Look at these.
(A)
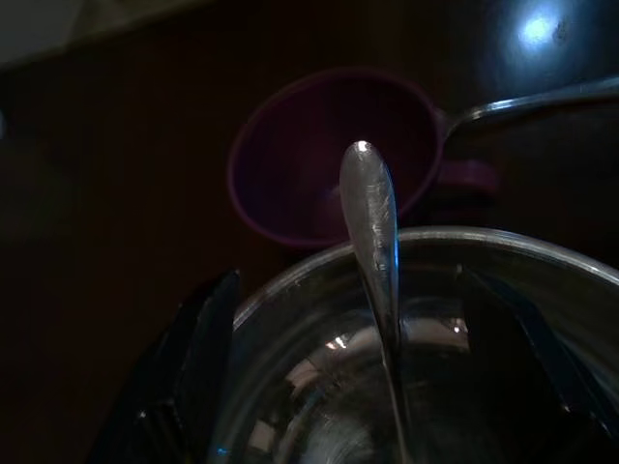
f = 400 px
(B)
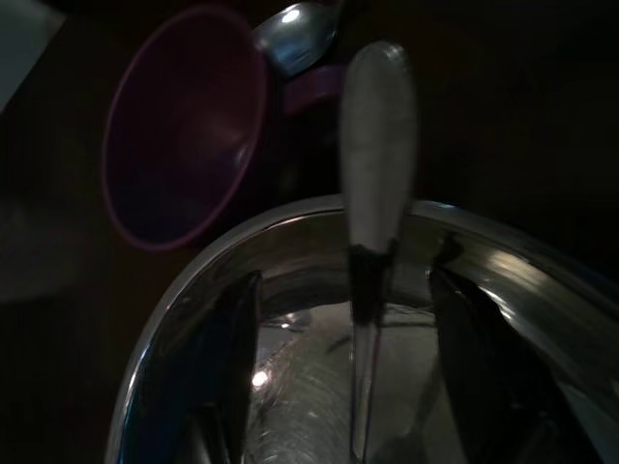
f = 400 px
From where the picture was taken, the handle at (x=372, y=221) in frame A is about 0.119 meters away.
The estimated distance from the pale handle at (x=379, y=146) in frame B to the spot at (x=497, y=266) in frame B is 0.040 meters.
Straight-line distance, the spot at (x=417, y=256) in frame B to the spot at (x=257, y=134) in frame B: 0.065 meters.
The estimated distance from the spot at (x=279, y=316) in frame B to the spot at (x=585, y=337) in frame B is 0.090 meters.
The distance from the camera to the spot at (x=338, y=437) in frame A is 0.151 meters.
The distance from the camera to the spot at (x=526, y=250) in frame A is 0.122 meters.
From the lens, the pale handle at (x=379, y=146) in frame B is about 0.093 meters away.
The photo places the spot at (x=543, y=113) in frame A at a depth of 0.210 meters.
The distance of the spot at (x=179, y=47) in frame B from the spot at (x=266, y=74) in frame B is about 0.055 meters.
